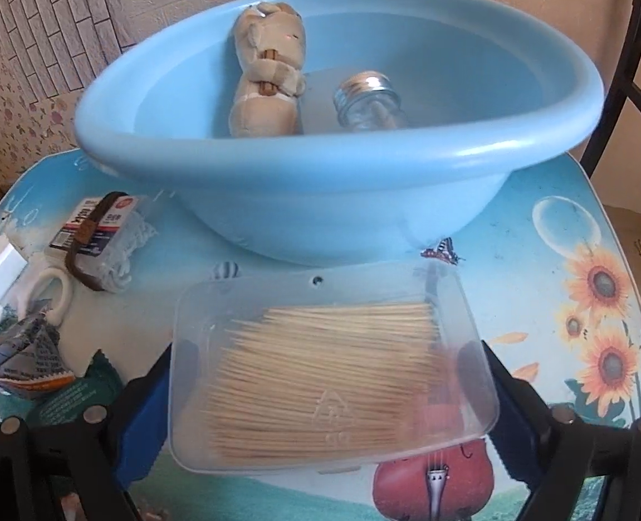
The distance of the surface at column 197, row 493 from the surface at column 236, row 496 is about 1.7 centimetres.
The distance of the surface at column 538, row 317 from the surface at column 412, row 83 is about 18.6 centimetres.
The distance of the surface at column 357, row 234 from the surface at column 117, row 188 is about 21.2 centimetres.
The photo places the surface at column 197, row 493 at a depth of 10.6 centimetres.
